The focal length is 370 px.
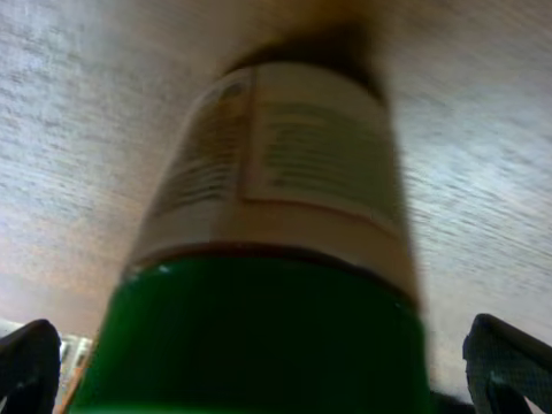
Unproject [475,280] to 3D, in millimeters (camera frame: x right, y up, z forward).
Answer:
(91, -33, 167)

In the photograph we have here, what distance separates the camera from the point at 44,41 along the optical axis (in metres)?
0.10

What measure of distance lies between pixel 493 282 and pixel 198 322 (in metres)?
0.16

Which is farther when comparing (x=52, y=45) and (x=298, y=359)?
(x=52, y=45)

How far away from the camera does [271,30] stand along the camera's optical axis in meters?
0.09

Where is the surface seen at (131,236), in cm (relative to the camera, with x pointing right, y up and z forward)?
(-6.6, -1.3, 17.2)

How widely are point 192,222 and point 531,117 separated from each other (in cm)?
9.5

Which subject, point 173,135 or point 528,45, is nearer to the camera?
point 528,45

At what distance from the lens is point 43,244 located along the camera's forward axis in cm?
18.7

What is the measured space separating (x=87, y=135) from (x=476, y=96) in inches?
4.68

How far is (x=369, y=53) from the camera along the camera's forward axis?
0.09m

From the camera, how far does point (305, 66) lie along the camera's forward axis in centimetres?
9.1

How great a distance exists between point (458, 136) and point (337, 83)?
44 mm

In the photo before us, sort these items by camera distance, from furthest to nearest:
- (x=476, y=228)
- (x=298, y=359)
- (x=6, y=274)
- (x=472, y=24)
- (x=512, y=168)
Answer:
(x=6, y=274) > (x=476, y=228) > (x=512, y=168) > (x=472, y=24) > (x=298, y=359)

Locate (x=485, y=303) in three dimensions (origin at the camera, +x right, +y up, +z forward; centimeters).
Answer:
(10.4, -4.8, 18.1)

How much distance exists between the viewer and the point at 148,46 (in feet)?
0.32

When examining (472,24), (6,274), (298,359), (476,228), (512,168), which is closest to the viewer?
(298,359)

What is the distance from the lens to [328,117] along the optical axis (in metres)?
0.08

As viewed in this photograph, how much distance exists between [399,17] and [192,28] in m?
0.05

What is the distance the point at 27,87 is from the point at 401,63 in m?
0.11

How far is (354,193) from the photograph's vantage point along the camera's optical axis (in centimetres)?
6.8

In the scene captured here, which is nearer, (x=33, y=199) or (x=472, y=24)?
(x=472, y=24)

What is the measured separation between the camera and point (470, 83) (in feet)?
0.31
